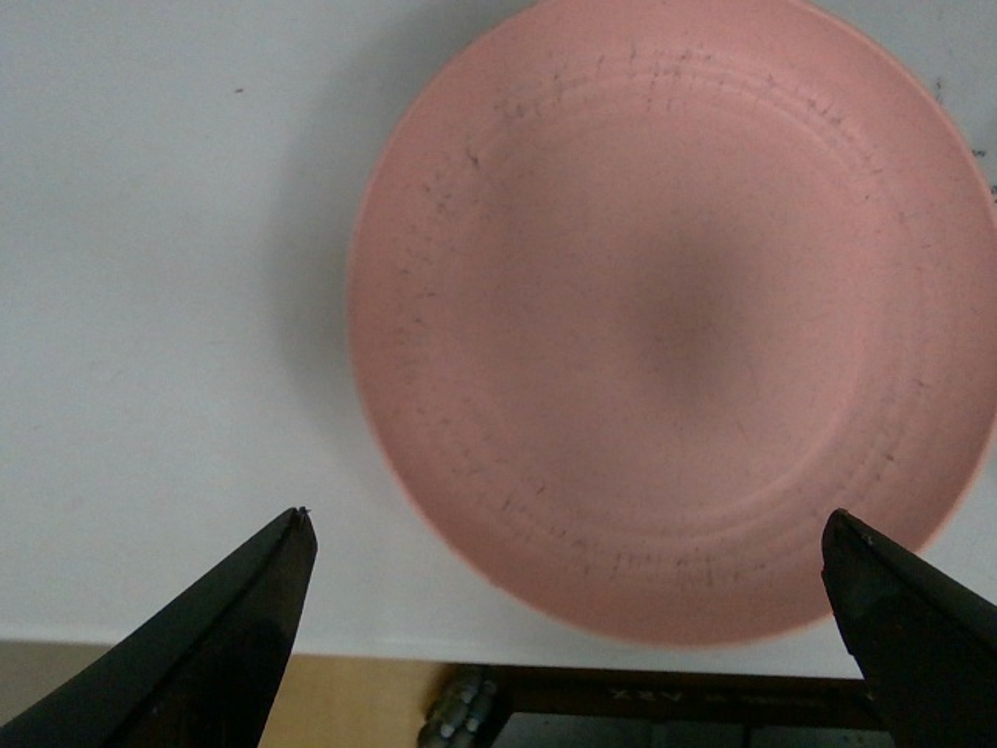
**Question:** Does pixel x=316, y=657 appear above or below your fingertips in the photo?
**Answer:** Below.

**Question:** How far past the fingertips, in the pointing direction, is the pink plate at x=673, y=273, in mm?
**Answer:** 136mm.

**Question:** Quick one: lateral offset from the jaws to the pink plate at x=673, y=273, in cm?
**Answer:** Right: 5.5cm.

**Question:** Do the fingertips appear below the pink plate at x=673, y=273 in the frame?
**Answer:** Yes.

